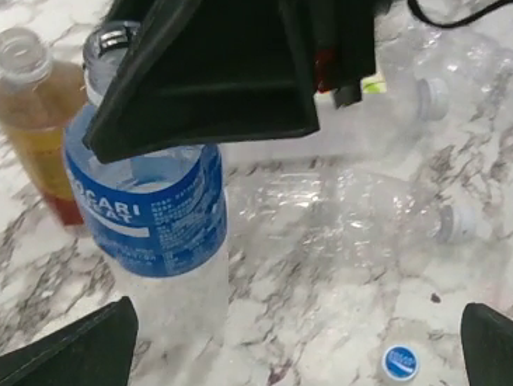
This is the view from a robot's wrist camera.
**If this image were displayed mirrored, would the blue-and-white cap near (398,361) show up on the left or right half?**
left

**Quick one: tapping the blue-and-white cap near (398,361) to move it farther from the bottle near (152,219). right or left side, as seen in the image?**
left

